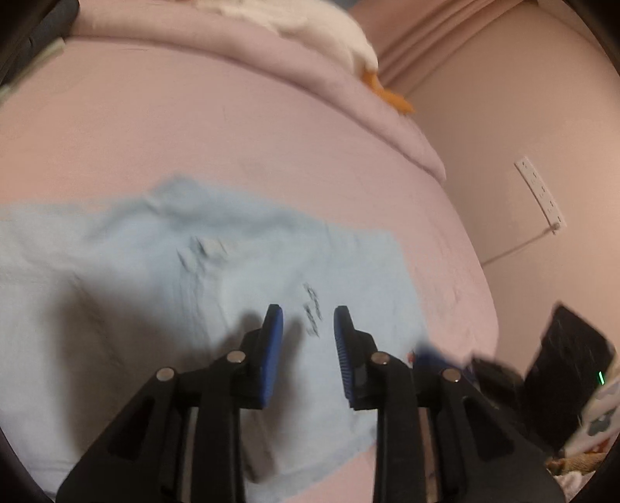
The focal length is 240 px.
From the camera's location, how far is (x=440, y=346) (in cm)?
28.5

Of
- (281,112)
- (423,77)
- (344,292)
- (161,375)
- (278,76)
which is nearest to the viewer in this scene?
(161,375)

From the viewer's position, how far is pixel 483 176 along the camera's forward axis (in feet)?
3.15

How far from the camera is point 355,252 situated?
25.5cm

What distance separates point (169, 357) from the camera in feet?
0.35

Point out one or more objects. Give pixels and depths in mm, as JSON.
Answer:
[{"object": "pink bed", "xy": [232, 128], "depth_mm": 238}, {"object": "soft light-blue pants", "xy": [217, 293], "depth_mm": 142}]

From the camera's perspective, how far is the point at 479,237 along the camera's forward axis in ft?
3.21

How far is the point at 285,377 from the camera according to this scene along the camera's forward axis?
0.14 m

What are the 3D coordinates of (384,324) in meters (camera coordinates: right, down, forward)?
(0.076, 0.075, 0.230)

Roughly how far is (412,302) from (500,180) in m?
1.11

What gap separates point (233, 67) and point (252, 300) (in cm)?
41.5

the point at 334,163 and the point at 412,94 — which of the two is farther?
the point at 412,94

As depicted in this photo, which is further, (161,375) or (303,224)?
(303,224)

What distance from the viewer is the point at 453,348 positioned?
12.16 inches

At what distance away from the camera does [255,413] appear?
0.12 meters

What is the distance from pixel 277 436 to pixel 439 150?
148.3 cm

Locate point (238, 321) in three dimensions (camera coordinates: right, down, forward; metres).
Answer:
(-0.046, 0.044, 0.142)

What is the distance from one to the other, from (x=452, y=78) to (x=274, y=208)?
5.411 feet
